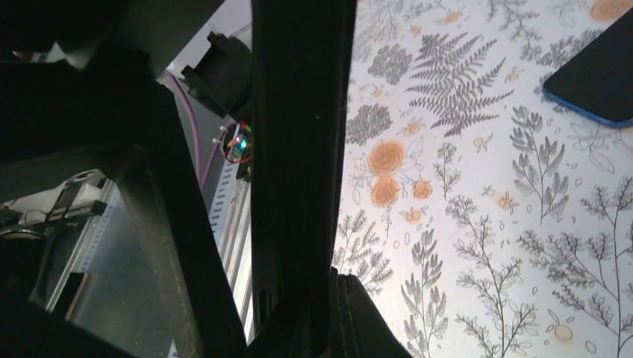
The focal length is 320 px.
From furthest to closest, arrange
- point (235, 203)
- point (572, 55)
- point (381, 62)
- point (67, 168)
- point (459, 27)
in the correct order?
point (235, 203) > point (381, 62) > point (459, 27) > point (572, 55) > point (67, 168)

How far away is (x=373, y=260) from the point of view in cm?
29.8

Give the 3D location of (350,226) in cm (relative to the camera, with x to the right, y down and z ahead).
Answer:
(3.3, 4.6, 33.0)

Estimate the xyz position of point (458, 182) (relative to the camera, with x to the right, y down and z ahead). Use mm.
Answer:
(125, 0, 285)

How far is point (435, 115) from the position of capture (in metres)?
0.33

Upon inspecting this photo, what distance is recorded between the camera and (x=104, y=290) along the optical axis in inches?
21.56

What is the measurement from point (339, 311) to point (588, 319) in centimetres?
21.4

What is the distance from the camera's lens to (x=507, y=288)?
229 mm

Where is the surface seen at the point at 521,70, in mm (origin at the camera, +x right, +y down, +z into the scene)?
(191, -104, 297)

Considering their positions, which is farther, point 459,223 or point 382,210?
point 382,210

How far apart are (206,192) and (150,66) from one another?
45.5 centimetres

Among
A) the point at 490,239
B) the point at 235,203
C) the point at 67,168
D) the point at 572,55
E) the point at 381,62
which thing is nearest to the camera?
the point at 67,168

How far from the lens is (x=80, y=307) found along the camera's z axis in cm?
57.0

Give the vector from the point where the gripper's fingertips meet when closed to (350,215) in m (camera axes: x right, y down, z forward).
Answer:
(0.032, 0.002, 0.240)

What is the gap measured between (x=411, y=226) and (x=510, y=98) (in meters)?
0.15

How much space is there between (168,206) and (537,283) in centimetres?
24.9

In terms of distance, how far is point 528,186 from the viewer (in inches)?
9.88

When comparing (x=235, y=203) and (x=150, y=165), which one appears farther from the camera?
(x=235, y=203)

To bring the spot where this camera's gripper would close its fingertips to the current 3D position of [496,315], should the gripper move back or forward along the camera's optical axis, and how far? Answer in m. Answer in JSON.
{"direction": "forward", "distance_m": 0.130}

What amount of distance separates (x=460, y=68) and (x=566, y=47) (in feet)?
0.29

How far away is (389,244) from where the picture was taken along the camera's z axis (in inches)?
11.67

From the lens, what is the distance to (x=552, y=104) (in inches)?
10.55

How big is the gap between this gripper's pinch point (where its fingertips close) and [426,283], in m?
0.20

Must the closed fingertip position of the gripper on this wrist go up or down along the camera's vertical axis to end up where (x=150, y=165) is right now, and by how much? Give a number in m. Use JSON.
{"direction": "up", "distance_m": 0.037}

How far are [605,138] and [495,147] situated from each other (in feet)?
0.24

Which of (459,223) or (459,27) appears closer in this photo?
(459,223)

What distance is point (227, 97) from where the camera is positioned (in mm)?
390
